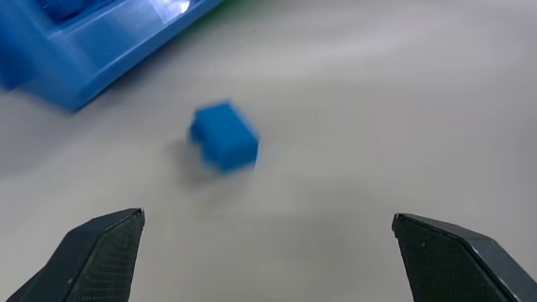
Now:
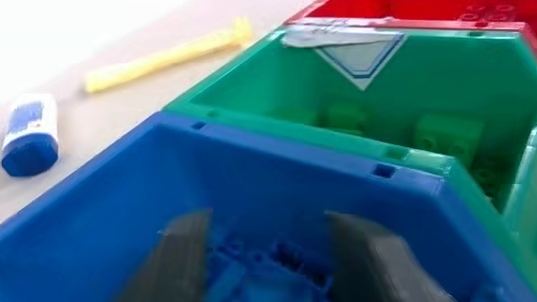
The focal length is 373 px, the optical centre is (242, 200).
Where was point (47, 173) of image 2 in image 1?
out of view
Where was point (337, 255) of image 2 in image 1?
on the gripper
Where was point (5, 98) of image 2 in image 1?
out of view
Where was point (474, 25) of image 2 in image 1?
out of view
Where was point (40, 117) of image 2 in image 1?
out of view
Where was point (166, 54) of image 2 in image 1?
out of view
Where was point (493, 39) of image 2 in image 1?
out of view
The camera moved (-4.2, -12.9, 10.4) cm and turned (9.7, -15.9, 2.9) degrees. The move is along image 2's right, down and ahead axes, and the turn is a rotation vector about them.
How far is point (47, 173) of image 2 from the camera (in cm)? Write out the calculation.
Match in image 1: out of view, so can't triangulate
Estimated depth: about 34.6 cm
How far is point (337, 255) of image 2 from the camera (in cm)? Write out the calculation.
Match in image 1: it moves with the camera, so can't triangulate
Estimated depth: about 10.2 cm
